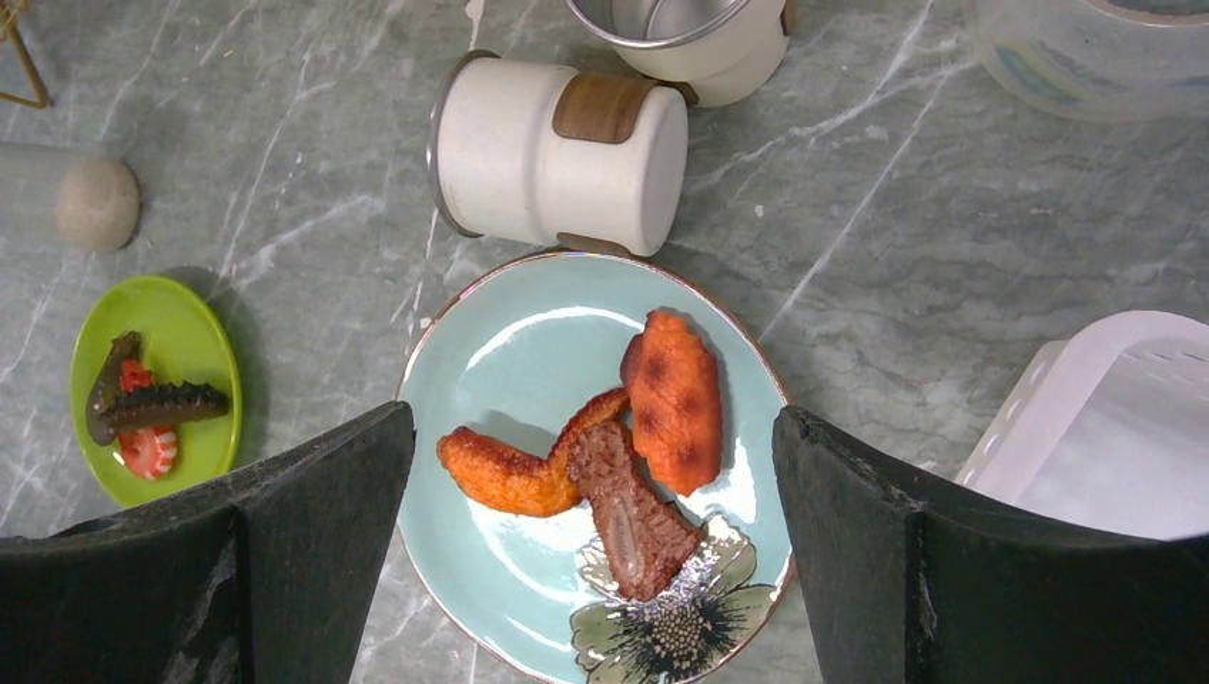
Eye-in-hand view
- Do you know how wide the white cup at 556,141 is?
- I'd estimate 2.7 in.
- Guess the length of the white cup at 556,141.
- Estimated 3.9 in.
- Please tell me the depth of the light blue plate as seen from the camera.
- I'd say 11.6 in.
